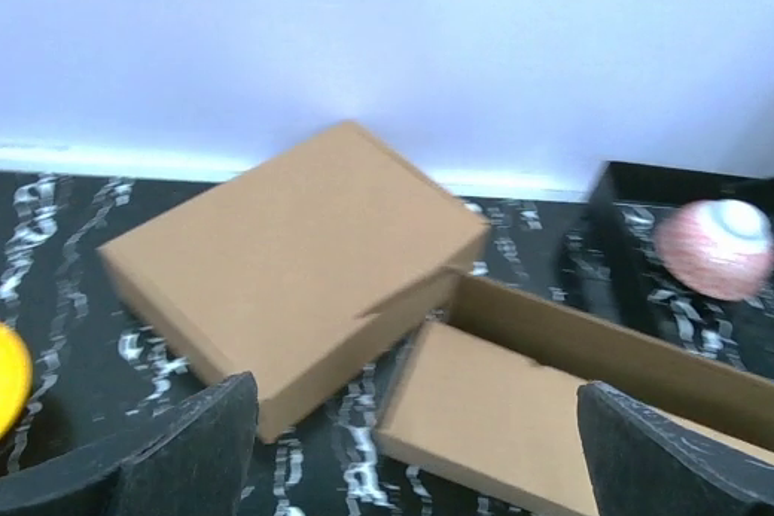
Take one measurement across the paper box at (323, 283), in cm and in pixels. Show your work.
Real size ≈ 19.2 cm
Edge pixels: (237, 178), (379, 352)
Size in pixels = √((379 − 237)² + (352 − 178)²) = 225 px
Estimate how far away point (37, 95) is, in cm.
50.9
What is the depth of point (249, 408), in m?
0.13
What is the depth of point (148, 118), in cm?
54.1
